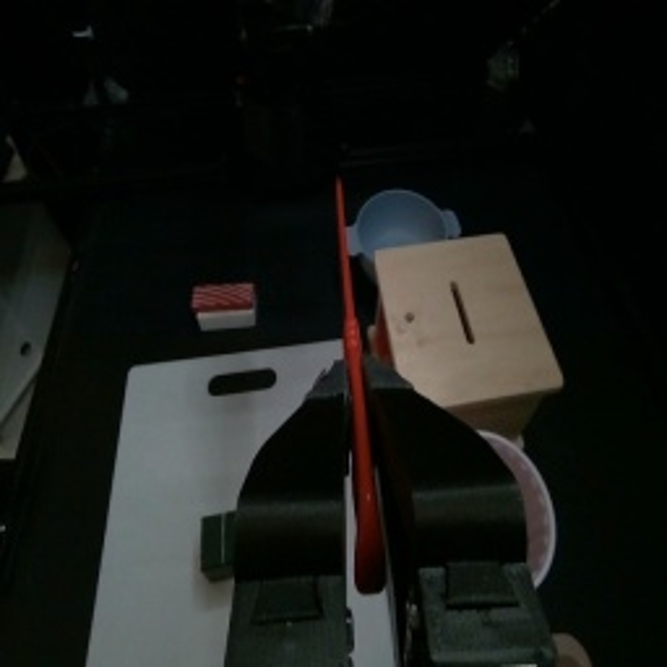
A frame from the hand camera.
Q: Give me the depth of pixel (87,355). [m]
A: 0.486 m
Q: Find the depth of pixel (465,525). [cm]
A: 6.5 cm
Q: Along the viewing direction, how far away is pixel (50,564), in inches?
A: 15.1 in
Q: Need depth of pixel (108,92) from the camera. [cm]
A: 65.0 cm
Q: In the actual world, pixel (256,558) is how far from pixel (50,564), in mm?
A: 433 mm
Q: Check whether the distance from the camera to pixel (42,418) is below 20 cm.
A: no
